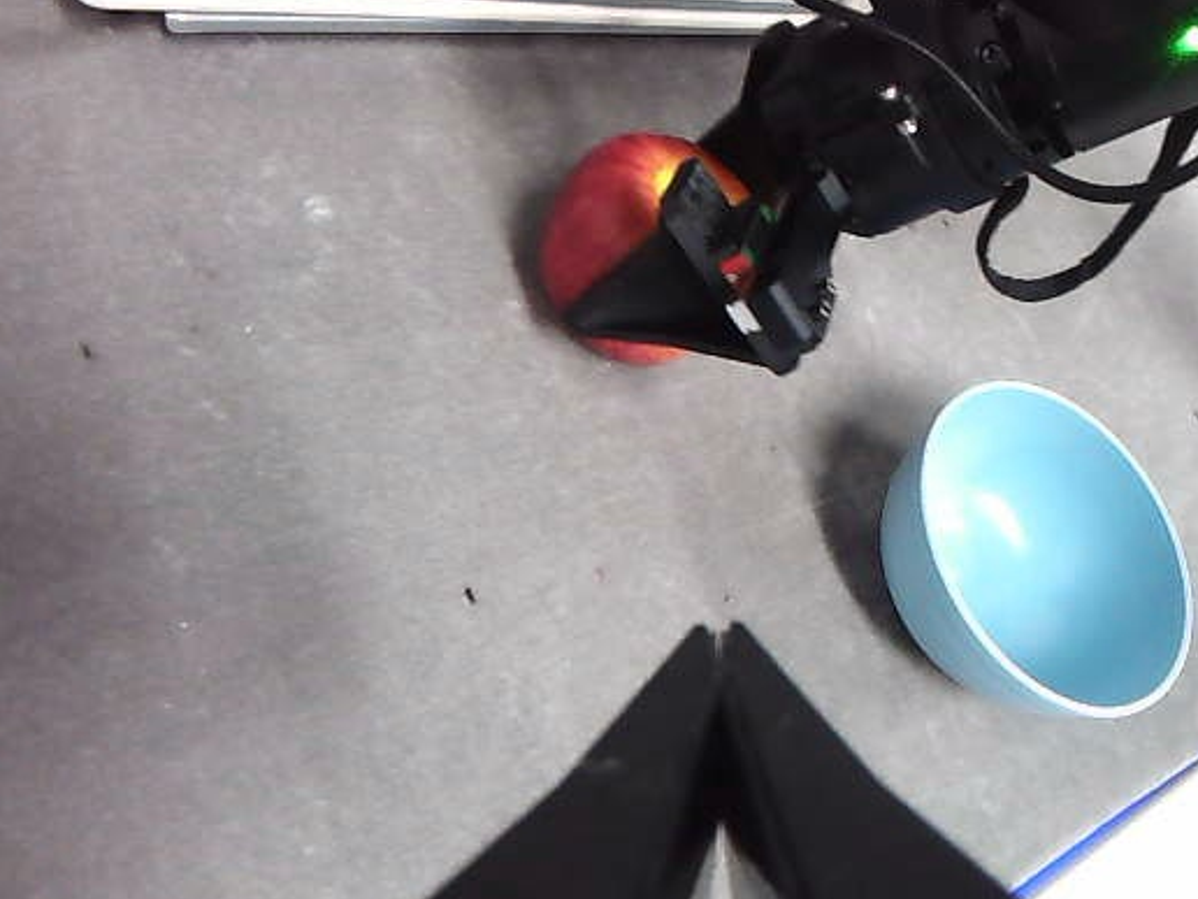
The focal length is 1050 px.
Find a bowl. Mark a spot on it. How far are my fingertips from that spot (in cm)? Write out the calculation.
Where the fingertips would meet: at (729, 652), depth: about 12.3 cm
Bowl: at (1036, 572), depth: about 42.3 cm
Forward = object depth - fingertip depth = 42.3 - 12.3 = 30.0 cm
Right of the fingertips: about 12.5 cm
Down from the fingertips: about 4.0 cm
Distance = sqrt(forward^2 + right^2 + down^2) = sqrt(30.0^2 + 12.5^2 + 4.0^2) = 32.7 cm
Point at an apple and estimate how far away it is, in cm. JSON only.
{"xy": [607, 205], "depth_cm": 33.7}
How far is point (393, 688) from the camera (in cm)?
29.5
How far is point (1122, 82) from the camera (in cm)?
27.8
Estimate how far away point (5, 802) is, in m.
0.243
